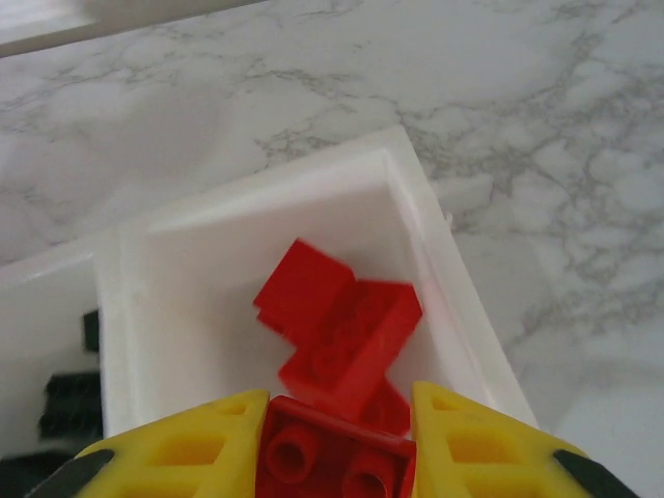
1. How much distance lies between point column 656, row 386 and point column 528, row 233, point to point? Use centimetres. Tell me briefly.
Between point column 656, row 386 and point column 528, row 233, the distance is 8.6 centimetres.
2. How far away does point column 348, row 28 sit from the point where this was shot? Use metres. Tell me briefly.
The camera is separated from point column 348, row 28 by 0.286 metres.
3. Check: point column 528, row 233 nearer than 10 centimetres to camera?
no
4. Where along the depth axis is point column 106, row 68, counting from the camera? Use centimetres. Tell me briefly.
The distance between the lens and point column 106, row 68 is 31.8 centimetres.
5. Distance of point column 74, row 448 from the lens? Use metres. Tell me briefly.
In this image, the depth of point column 74, row 448 is roughly 0.198 metres.
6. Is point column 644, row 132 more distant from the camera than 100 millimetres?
yes
